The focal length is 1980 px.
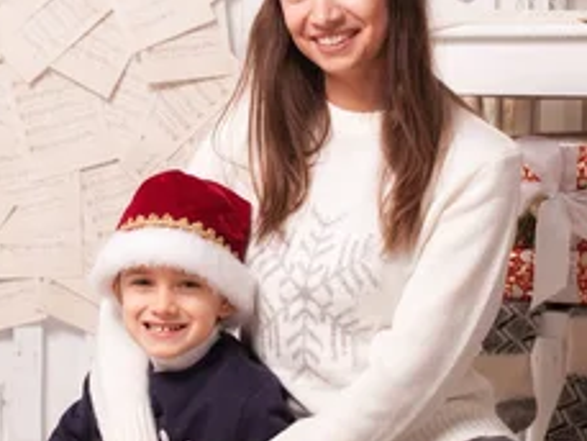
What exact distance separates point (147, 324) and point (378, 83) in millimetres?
396

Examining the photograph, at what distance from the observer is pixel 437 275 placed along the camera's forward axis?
2195 millimetres

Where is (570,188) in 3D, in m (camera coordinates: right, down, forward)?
(0.40, -0.05, 2.91)

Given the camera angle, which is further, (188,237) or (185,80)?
(185,80)

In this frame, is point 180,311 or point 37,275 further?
point 37,275

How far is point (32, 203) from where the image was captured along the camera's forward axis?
131 inches

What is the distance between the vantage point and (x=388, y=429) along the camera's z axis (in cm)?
216

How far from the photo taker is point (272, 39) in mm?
2368

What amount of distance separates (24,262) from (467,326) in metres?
1.29

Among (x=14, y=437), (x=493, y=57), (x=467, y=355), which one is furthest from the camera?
(x=14, y=437)

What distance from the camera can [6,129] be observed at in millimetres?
3311

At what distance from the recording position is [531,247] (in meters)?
2.90

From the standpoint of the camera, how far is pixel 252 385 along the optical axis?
223 centimetres

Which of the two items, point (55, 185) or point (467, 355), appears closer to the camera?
point (467, 355)

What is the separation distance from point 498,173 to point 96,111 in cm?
122

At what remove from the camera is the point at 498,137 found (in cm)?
230

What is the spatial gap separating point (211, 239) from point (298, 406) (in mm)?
216

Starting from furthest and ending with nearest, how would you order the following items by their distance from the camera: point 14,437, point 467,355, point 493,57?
1. point 14,437
2. point 493,57
3. point 467,355

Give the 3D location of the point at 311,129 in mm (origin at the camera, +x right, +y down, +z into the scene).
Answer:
(21, -108, 2351)

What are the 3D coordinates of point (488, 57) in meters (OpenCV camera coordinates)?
(0.28, -0.23, 2.84)

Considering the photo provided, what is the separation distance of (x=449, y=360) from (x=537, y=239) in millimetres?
667

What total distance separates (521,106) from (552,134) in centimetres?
26

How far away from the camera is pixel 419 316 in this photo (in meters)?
2.17
